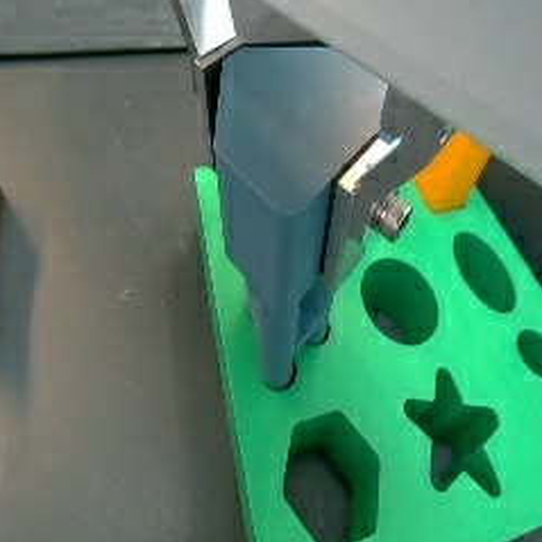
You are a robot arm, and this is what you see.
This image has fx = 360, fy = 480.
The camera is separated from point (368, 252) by 10 inches.
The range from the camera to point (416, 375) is 8 inches.
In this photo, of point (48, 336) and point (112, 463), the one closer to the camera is point (112, 463).
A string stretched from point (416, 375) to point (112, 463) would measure 7 inches.
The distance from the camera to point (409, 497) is 7 inches.
